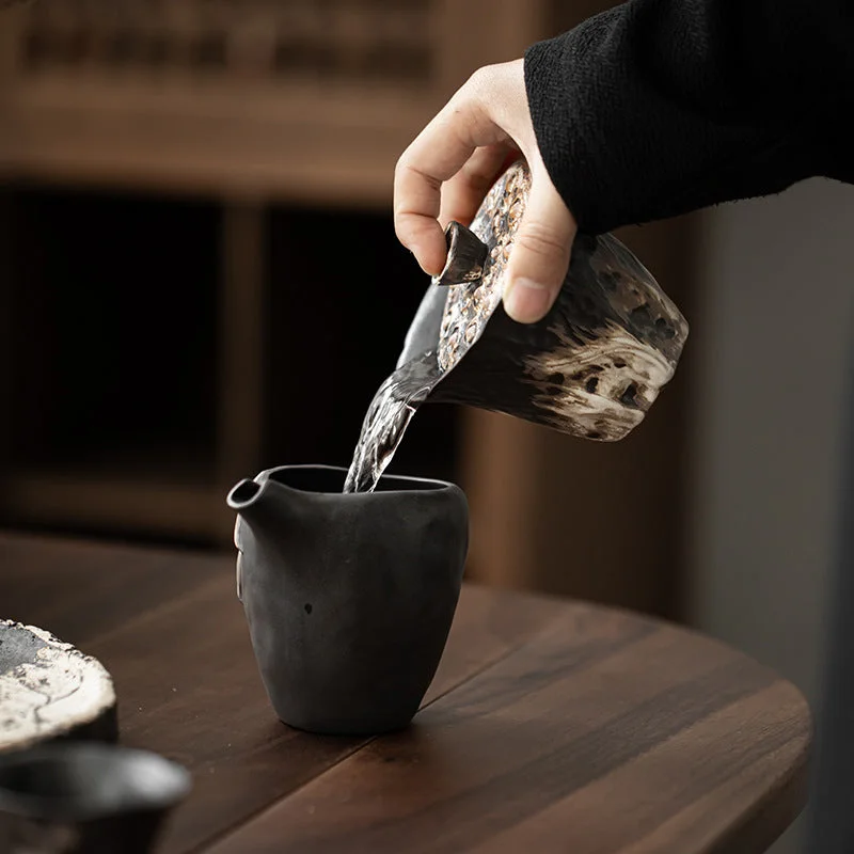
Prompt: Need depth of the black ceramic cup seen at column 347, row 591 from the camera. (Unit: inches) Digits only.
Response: 33.9

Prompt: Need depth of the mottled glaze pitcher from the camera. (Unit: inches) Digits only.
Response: 34.0

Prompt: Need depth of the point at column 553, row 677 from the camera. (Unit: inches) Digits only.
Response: 37.7

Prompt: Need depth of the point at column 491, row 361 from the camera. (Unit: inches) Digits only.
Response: 33.9

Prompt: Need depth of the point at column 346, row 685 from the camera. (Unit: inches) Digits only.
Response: 34.3

